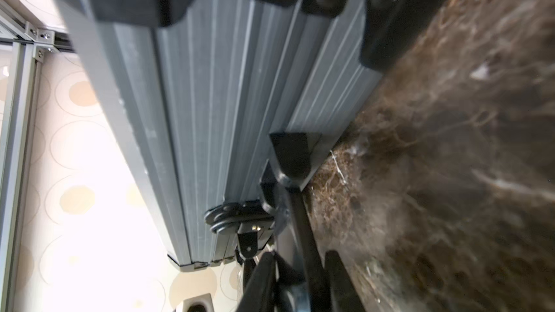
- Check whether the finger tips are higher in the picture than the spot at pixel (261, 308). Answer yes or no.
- Yes.
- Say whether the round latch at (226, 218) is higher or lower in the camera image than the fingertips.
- The round latch at (226, 218) is higher in the camera image.
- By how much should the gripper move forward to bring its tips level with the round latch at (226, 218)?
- 2.8 centimetres ahead.
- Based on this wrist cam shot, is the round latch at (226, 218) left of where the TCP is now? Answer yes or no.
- yes
